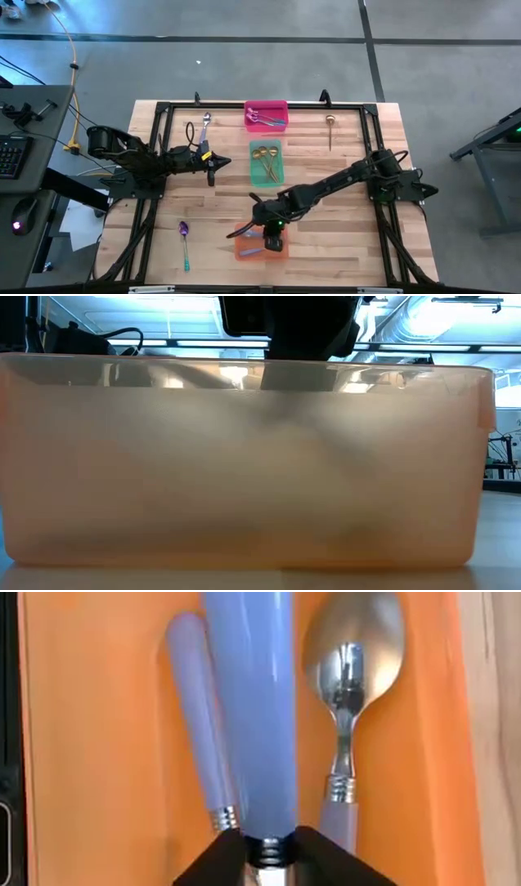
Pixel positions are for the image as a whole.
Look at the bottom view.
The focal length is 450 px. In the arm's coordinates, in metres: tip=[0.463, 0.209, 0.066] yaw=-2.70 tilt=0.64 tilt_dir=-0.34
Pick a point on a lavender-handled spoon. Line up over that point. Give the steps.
Lavender-handled spoon: at (245, 686)
Going straight down, the gripper lands at: (269, 848)
Gap right in the picture ≈ 0.006 m (as if seen from straight overhead; perspective puts the point's pixel left of the landing spot)
Gap up in the picture ≈ 0.032 m
Picture right, in the arm's axes = (cos(yaw), sin(yaw)) = (cos(-2.70), sin(-2.70)) = (-0.904, -0.427)
Picture up, in the arm's axes = (-sin(yaw), cos(yaw)) = (0.427, -0.904)
Move = gap right · picture right + gap up · picture up = 0.006 · (-0.904, -0.427) + 0.032 · (0.427, -0.904) = (0.008, -0.031) m
New position = tip + move = (0.463, 0.209) + (0.008, -0.031) = (0.471, 0.178) m
Length of the move = √(0.008² + (-0.031)²) = 0.032 m
Lined up to begin with (within 0.02 m)? 0.032 ≥ 0.02, so no
